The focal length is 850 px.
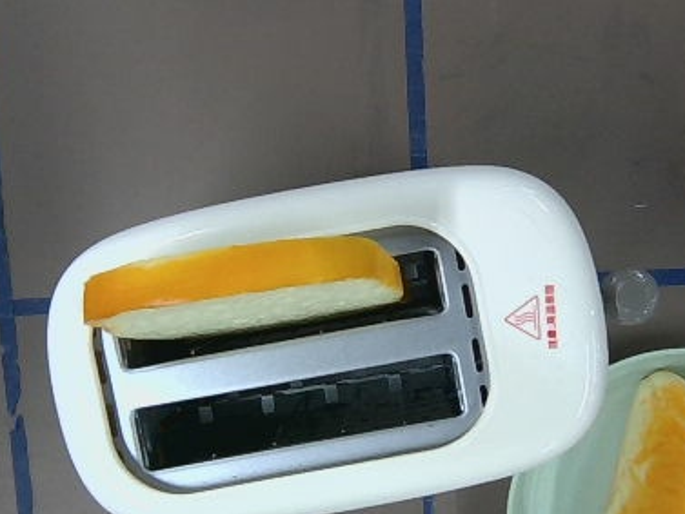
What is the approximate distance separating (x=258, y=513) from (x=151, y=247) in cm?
11.3

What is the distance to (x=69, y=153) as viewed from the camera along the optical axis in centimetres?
49.6

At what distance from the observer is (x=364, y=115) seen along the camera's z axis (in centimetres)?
48.6

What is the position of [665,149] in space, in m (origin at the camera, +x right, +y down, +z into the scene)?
(0.185, -0.061, 0.478)

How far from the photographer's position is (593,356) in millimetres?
324

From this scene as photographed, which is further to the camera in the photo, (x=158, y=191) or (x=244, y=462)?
(x=158, y=191)

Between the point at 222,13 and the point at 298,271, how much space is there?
0.274 metres

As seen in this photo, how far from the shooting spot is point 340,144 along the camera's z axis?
48.7 cm

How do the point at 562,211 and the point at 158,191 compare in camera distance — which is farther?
the point at 158,191

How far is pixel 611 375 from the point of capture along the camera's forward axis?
477 millimetres

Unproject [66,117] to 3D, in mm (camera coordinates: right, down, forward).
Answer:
(-155, -78, 495)

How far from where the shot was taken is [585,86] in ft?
1.568

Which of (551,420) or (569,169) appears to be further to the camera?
(569,169)

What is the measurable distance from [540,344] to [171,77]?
10.81 inches

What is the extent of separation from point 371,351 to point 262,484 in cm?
6.8

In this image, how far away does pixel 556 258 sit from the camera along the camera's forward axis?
0.322m

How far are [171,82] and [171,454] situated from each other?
9.07 inches

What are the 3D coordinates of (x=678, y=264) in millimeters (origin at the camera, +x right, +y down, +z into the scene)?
(195, 4, 482)

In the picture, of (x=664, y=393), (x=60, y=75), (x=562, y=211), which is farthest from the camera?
(x=60, y=75)

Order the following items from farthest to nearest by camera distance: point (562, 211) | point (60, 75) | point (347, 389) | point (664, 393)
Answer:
point (60, 75) > point (664, 393) > point (347, 389) > point (562, 211)

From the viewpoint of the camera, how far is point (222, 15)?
0.486 metres

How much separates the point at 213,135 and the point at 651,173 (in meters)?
0.251

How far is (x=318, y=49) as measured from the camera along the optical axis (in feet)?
1.590
